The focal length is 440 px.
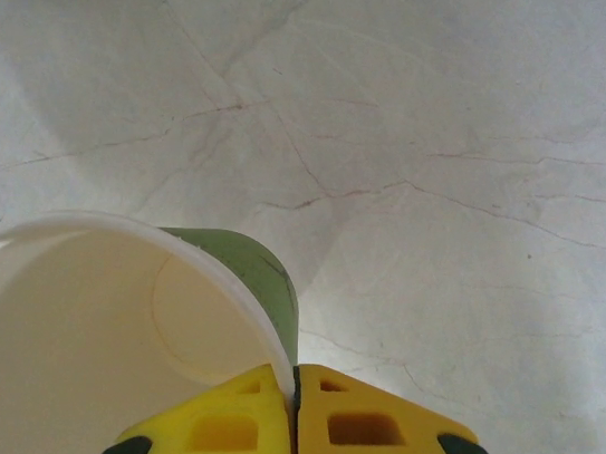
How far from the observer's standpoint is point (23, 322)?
0.355 ft

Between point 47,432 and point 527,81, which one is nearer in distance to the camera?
point 47,432

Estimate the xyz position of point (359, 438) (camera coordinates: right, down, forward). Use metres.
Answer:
(0.009, 0.035, 0.073)

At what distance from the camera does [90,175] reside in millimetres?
204

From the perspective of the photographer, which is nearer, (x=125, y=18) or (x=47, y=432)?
(x=47, y=432)

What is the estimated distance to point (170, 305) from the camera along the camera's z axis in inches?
6.30

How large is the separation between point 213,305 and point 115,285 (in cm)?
3.8

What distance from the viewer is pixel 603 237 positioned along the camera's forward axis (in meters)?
0.202

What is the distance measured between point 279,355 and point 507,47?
0.181 meters

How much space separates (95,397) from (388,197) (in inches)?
5.55

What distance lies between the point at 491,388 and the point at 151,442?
0.631 ft

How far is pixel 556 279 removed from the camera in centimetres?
20.5

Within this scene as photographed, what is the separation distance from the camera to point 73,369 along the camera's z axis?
12.4 cm

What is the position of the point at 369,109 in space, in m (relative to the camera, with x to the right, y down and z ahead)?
(0.030, -0.053, 0.198)

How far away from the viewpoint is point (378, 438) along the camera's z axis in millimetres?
72

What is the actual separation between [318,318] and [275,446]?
15.0 centimetres

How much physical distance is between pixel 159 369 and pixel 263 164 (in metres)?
0.099

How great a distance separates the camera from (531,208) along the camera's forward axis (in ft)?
0.661

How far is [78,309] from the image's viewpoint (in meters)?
0.124

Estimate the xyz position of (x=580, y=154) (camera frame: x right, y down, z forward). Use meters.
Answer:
(0.124, -0.032, 0.198)

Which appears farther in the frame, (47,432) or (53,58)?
(53,58)
